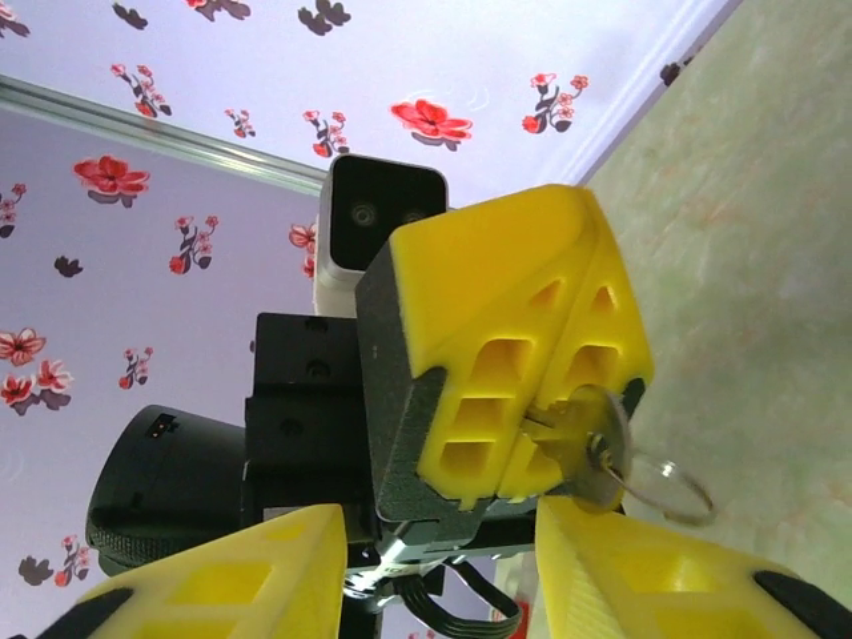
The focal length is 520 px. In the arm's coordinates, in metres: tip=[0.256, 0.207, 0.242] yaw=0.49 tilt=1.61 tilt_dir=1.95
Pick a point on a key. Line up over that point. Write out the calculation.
Key: at (585, 446)
Spot straight below the gripper: right of the image
Offset right in the image ≈ 0.024 m, after correcting for the viewing angle (in raw pixels, the point is left of the landing spot)
Offset up in the image ≈ -0.004 m
Image right, in the arm's axes = (cos(yaw), sin(yaw)) = (cos(0.49), sin(0.49)) = (0.882, 0.471)
Image up, in the arm's axes = (-sin(yaw), cos(yaw)) = (-0.471, 0.882)
Move = offset right * image right + offset up * image up = 0.024 * (0.882, 0.471) + (-0.004) * (-0.471, 0.882) = (0.023, 0.008) m
New position = tip + move = (0.256, 0.207) + (0.023, 0.008) = (0.279, 0.215) m
Distance to move = sqrt(0.023^2 + 0.008^2) = 0.024 m
Lined up before moving (within 0.02 m)? 0.024 >= 0.02, so no
